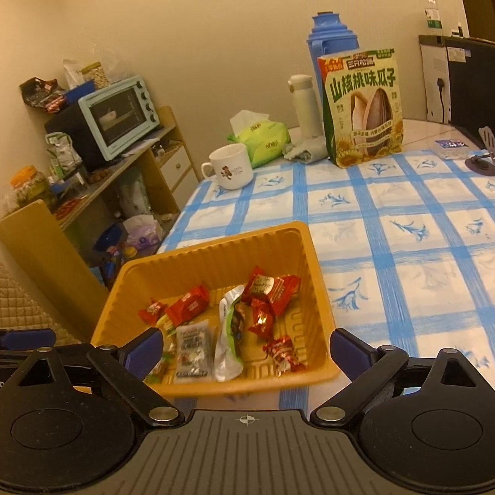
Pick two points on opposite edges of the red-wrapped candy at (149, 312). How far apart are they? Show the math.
Physical span ≈ 3.6 cm
Edges: (144, 322), (157, 300)
Apparent span = sqrt((157 - 144)^2 + (322 - 300)^2) = 26 px
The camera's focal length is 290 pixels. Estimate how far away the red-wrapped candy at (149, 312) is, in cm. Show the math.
Depth = focal length * physical span / apparent span = 290 * 3.6 / 26 = 40.2 cm
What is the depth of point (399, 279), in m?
0.327
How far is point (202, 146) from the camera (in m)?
1.397
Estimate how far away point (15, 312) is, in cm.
66.6
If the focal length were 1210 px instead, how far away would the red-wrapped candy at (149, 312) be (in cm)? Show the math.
Depth = focal length * physical span / apparent span = 1210 * 3.6 / 26 = 167.5 cm
